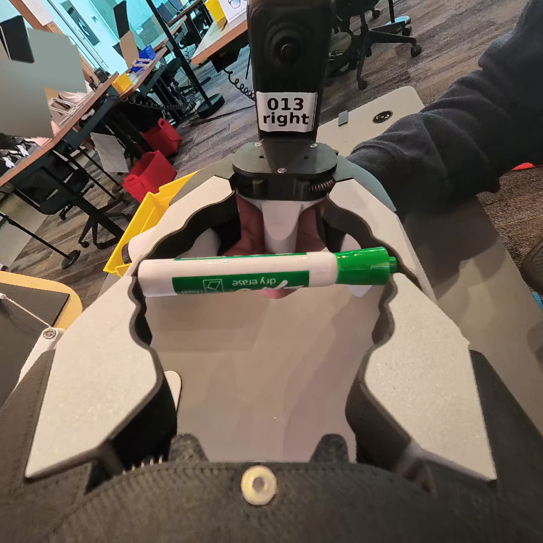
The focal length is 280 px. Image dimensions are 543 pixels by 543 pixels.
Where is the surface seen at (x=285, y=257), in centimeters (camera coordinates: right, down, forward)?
(0.6, -0.6, 13.2)

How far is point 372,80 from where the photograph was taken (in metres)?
2.11

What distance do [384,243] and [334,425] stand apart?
0.695 feet

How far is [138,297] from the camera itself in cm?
11.1

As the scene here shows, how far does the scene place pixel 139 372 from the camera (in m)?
0.07

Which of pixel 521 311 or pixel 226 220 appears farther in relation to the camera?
pixel 521 311

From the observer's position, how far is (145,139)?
318.4cm

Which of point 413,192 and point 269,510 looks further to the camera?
point 413,192

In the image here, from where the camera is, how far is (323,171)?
18.5 cm

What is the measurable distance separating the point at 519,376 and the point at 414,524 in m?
0.27

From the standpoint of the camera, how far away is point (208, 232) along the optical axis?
0.18m

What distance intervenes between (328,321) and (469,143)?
9.18 inches

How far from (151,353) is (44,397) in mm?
26

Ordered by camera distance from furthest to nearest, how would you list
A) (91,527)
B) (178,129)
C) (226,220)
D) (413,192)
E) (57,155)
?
1. (178,129)
2. (57,155)
3. (413,192)
4. (226,220)
5. (91,527)

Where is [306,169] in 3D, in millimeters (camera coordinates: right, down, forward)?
(21, -65, 186)

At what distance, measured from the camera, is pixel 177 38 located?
164.39 inches

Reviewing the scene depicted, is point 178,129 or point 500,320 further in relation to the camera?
point 178,129

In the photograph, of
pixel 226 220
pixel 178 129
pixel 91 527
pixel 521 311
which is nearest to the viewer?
pixel 91 527

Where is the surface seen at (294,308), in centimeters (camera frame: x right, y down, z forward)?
(3.0, 5.2, 38.2)

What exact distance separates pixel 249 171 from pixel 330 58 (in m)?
2.80

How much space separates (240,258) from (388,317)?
0.07 metres

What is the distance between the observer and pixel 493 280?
0.958 feet

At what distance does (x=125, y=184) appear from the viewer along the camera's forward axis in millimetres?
2596
